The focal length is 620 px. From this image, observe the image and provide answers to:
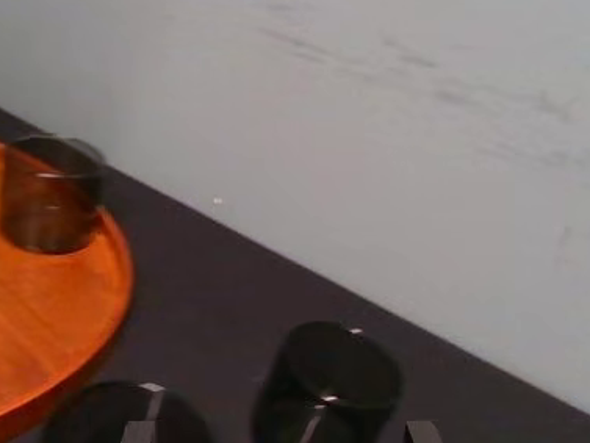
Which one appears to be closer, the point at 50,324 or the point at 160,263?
the point at 50,324

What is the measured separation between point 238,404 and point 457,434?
141 millimetres

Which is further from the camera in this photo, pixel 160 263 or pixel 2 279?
pixel 160 263

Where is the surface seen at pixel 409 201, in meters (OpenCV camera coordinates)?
(0.085, -0.015, 0.472)

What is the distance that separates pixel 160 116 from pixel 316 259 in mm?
184

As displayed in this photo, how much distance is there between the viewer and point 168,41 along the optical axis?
1.691 ft

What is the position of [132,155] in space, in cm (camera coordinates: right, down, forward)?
(-15.0, -6.0, 56.1)

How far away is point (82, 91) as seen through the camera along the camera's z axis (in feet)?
1.849

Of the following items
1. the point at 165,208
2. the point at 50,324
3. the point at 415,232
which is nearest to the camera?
the point at 50,324

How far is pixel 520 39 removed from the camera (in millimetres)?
415

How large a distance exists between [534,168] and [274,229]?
0.207m

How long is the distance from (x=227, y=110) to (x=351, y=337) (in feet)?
0.803

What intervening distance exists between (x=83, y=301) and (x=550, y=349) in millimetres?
334

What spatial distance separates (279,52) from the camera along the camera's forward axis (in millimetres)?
480

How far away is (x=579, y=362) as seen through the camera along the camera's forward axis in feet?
1.490

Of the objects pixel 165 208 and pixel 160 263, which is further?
pixel 165 208

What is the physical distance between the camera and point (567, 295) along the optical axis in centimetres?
44.5

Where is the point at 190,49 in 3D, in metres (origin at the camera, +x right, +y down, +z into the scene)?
(-0.087, -0.141, 0.509)

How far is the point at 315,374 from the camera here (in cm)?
34.1

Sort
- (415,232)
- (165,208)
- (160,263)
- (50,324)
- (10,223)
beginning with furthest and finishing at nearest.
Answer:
(165,208)
(415,232)
(160,263)
(10,223)
(50,324)

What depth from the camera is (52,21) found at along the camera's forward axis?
55.7 cm

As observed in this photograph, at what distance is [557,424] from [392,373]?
0.173 meters

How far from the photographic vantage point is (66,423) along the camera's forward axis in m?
0.231
